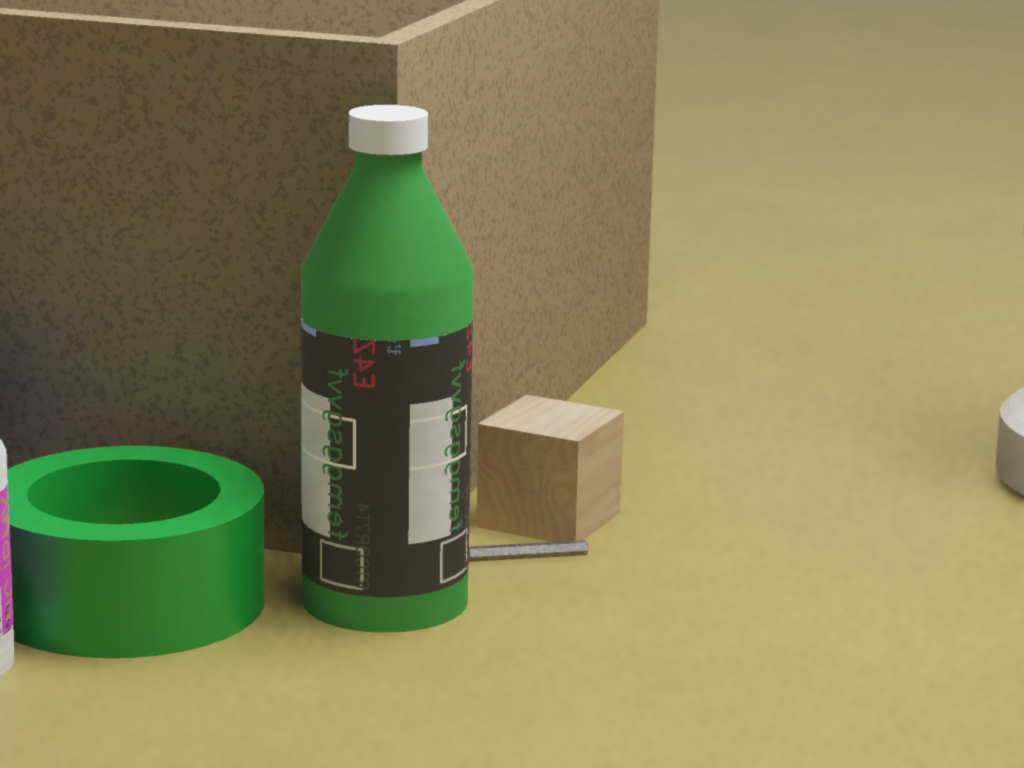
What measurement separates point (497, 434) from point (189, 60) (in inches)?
8.17

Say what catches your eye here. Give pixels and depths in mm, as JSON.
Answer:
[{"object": "bottle", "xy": [386, 392], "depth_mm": 976}]

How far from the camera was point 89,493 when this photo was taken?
105.0cm

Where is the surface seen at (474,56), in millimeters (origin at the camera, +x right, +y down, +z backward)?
(-16, -140, -1098)

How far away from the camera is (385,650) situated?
3.245ft

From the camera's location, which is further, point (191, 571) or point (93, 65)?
point (93, 65)

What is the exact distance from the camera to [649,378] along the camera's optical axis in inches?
52.62

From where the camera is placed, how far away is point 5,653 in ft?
3.152

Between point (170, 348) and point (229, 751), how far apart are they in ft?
0.761

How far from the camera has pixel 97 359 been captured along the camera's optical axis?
3.577 ft

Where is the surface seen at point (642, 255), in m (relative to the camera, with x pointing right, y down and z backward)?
(0.072, -0.071, -1.410)

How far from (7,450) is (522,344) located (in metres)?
0.249

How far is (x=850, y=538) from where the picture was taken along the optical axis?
43.97 inches

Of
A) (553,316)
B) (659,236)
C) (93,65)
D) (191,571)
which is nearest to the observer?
(191,571)

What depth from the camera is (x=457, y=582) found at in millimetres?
1018

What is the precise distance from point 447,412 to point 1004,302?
0.597 meters

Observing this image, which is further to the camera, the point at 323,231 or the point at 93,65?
the point at 93,65

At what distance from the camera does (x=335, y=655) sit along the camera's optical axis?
3.227 ft
